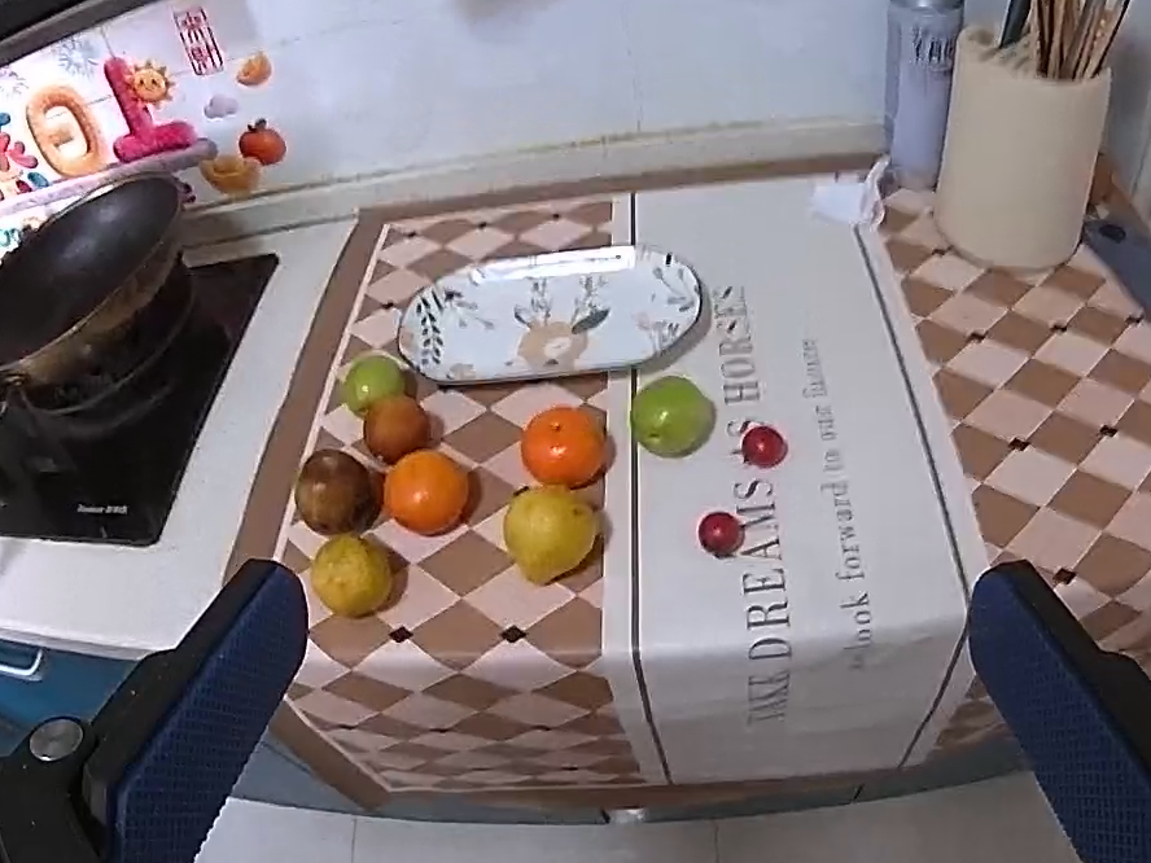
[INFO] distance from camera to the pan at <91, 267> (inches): 30.9
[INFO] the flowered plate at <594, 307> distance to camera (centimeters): 73.6
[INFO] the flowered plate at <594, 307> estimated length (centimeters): 28.0
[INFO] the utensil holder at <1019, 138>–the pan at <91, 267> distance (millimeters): 987
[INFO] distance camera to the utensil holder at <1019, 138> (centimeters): 61.4
